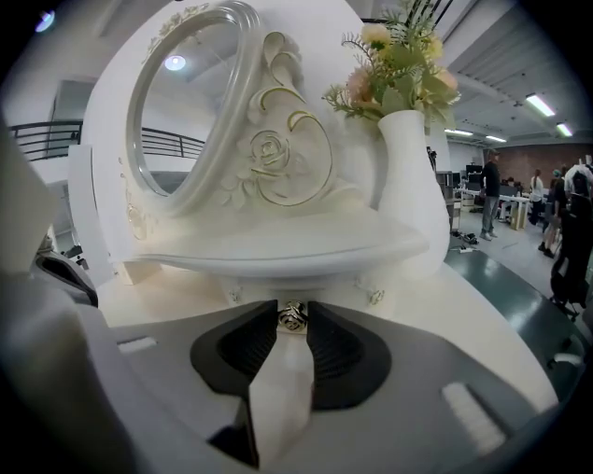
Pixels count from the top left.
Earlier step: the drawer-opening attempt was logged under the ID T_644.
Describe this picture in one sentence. A gripper with black fingers is in front of an ornate white dressing table with an oval mirror and a vase of flowers, with people in a large workspace behind.
What's the camera depth reading for point [167, 230]? Report lengths in cm. 29.4 centimetres.
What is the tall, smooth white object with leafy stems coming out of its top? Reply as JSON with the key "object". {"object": "vase"}
How far do you reckon point [395, 174] is from point [285, 189]? Report lengths in cm. 14.8 centimetres.
how far apart the drawer knob located at [293, 315] and point [167, 230]
Report lengths in cm. 39.5 centimetres.
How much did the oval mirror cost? I can't tell the mirror's price from the photo.
In terms of distance to the camera, which is greater: point [186, 300] or the drawer knob located at [293, 315]? Point [186, 300].
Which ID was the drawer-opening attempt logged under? The drawer-opening attempt was logged under T_644.
